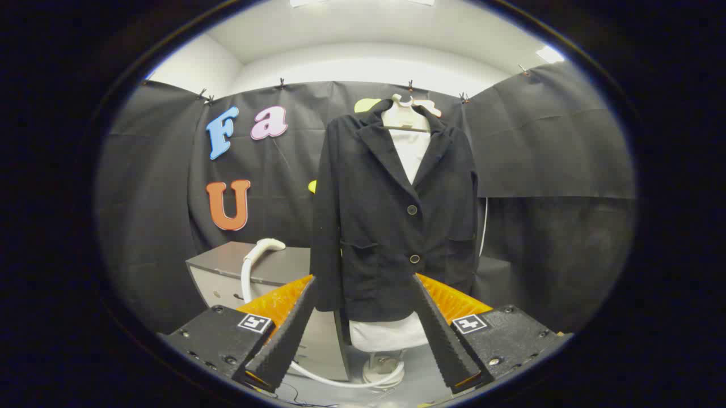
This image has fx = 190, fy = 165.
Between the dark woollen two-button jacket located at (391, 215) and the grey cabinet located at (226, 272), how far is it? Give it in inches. I'd say 19.2 in.
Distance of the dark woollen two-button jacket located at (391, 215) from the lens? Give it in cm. 39.8 cm.
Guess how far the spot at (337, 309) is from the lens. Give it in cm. Somewhere near 40.6 cm.
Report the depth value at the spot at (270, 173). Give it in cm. I'd say 80.8 cm.
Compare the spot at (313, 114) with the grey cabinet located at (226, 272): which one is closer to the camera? The grey cabinet located at (226, 272).
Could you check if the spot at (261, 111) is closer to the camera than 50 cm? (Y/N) N.
